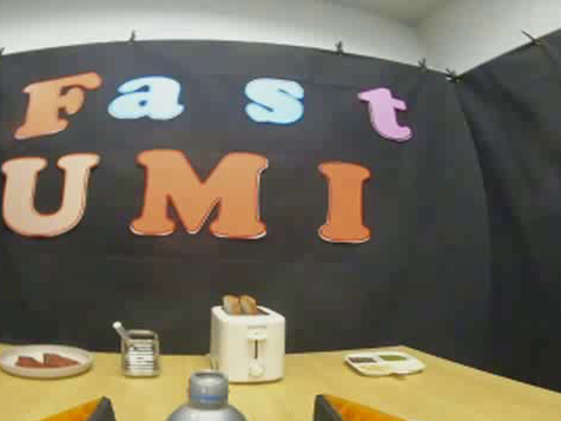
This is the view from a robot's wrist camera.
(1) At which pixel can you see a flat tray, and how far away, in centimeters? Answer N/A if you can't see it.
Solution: <385, 364>, 72.8 cm
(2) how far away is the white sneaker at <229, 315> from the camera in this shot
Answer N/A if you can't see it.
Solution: N/A
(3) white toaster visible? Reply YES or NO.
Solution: YES
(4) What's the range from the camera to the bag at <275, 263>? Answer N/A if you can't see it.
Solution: N/A
